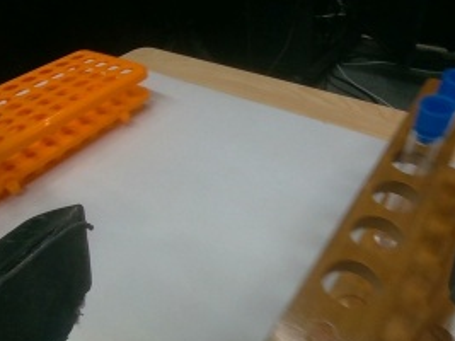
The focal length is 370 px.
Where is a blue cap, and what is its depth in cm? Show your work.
Pixel: (435, 109)
Edges: (425, 142), (441, 95)
Span in the image = √((441 − 425)² + (142 − 95)²) = 50 px
Real span ≈ 2.2 cm
Depth = focal length × real span ÷ span in the image = 370 × 2.2 ÷ 50 = 16.3 cm
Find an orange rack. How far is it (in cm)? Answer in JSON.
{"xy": [9, 132], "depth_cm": 33.7}
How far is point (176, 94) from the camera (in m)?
0.46
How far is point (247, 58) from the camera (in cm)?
157.2
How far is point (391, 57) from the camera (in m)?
1.89
